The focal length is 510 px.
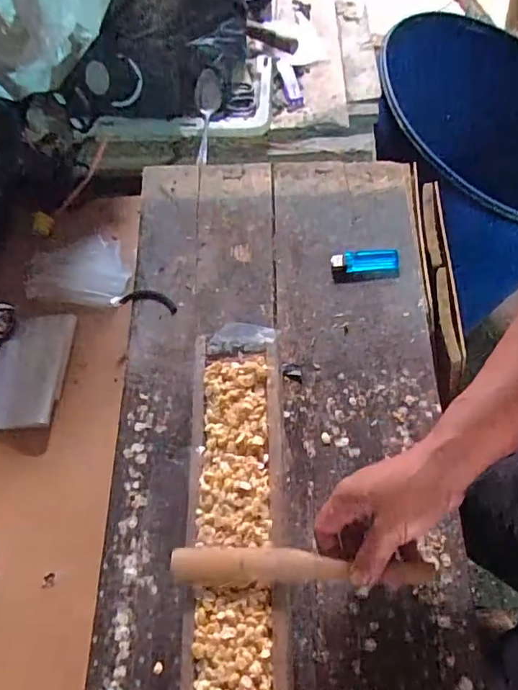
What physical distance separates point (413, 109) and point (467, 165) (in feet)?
0.699

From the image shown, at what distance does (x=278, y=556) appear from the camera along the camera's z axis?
0.422m

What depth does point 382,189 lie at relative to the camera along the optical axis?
687mm

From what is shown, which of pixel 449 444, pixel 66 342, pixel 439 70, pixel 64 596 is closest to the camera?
pixel 449 444

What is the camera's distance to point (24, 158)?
0.802 m

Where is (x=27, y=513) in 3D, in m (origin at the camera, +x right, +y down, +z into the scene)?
(-0.235, 0.177, 0.544)

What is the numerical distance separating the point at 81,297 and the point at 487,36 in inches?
40.03

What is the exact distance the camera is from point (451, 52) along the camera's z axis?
1084 millimetres

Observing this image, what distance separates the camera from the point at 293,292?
625mm

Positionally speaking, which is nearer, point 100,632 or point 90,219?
point 100,632

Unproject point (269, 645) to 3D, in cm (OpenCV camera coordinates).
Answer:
(1.0, 24.9, 40.5)

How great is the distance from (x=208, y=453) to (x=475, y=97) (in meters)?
1.065

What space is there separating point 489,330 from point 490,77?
0.668m

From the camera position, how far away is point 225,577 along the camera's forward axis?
422 mm

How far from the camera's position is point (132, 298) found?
0.640 meters

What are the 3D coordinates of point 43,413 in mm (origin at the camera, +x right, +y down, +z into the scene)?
(-237, 81, 600)

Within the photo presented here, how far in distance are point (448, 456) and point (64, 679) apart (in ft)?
1.352

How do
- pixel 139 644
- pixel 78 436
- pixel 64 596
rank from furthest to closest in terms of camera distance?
pixel 78 436 > pixel 64 596 > pixel 139 644

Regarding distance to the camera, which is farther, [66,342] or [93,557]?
[66,342]

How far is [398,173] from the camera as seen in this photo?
702 mm

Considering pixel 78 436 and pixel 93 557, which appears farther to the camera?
pixel 78 436

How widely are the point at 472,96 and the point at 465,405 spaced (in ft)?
3.335

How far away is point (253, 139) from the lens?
31.68 inches
